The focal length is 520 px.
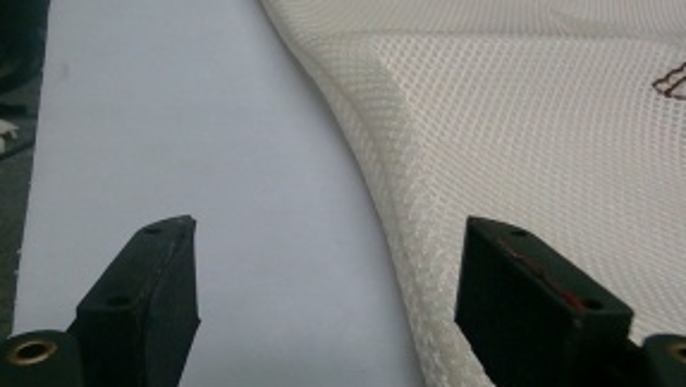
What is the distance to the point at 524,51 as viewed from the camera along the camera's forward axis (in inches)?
10.24

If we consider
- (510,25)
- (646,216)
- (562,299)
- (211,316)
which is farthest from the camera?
(510,25)

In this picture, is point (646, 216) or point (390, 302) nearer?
point (390, 302)

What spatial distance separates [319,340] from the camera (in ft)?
0.476

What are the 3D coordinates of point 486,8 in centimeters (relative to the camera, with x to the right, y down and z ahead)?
(8.8, -11.5, 34.4)

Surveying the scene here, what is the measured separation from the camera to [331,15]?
29.8 centimetres

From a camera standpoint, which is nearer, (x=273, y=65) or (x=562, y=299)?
(x=562, y=299)

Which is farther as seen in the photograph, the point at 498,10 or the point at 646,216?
the point at 498,10

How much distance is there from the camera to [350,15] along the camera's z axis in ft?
0.996

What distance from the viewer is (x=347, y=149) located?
212 mm

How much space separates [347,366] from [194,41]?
0.183 meters

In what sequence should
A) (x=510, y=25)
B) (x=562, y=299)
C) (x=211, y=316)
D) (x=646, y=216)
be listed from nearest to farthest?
(x=562, y=299) < (x=211, y=316) < (x=646, y=216) < (x=510, y=25)

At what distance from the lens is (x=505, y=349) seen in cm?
8.9

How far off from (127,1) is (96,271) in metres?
0.186

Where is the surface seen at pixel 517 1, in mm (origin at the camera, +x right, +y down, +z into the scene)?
(111, -124, 360)

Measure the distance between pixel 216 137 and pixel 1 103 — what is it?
3.532 ft

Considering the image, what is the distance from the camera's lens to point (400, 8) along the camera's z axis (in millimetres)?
326

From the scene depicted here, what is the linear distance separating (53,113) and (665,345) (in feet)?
0.671

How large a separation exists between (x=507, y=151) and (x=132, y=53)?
173mm

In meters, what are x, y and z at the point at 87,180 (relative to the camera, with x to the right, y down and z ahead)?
(-0.089, -0.005, 0.171)

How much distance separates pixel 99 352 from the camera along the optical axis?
66 millimetres

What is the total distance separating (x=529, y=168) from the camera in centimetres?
22.6

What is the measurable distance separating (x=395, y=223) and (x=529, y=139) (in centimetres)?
9.6
